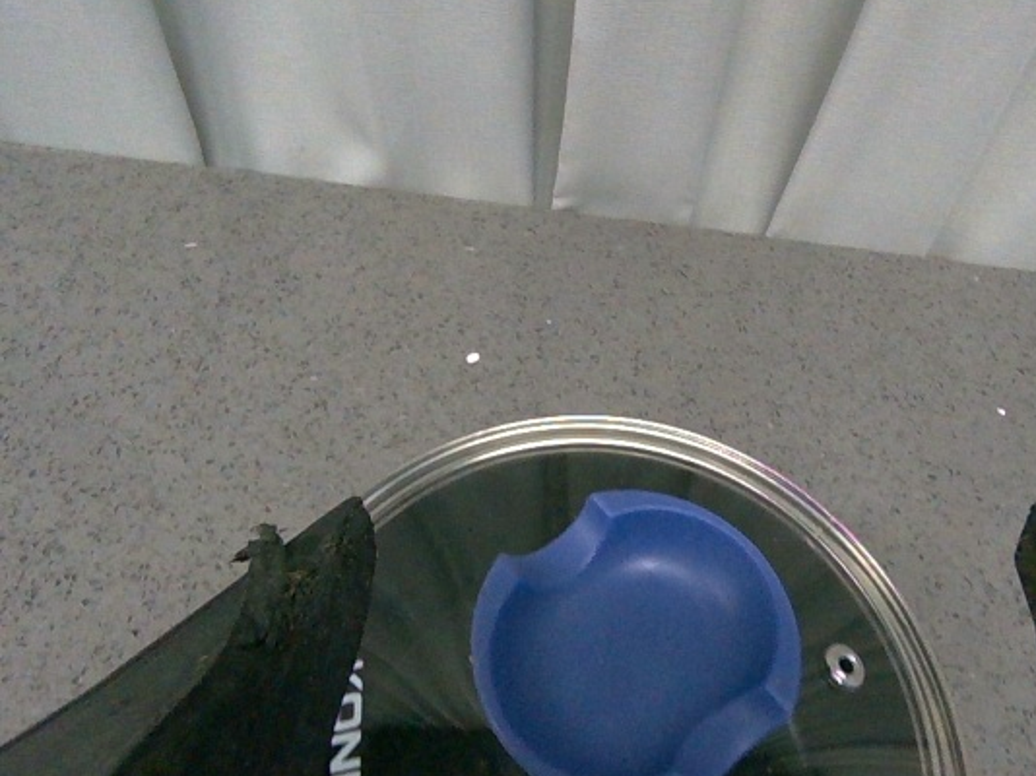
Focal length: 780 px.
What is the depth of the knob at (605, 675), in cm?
14.1
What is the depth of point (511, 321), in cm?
37.6
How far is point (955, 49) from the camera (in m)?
0.35
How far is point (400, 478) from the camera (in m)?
0.20
